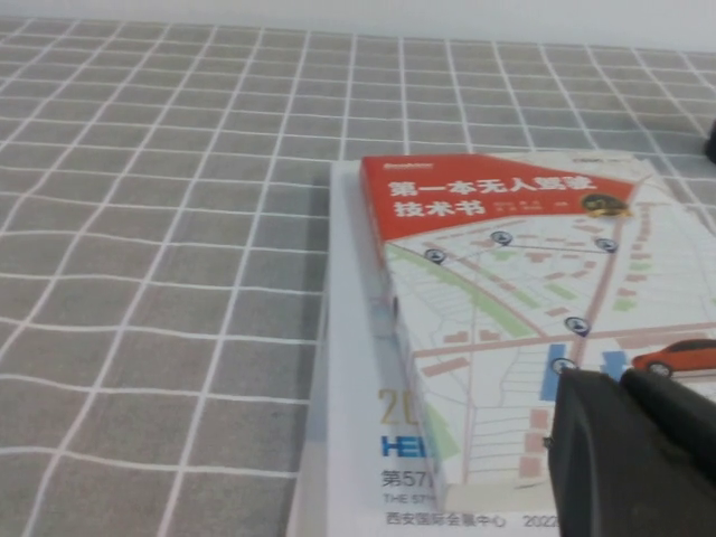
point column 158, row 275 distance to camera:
0.38 meters
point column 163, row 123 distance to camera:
0.53 meters
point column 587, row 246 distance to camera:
0.34 meters
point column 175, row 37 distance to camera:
0.70 meters
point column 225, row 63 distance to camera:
0.65 meters
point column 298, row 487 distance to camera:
0.27 meters
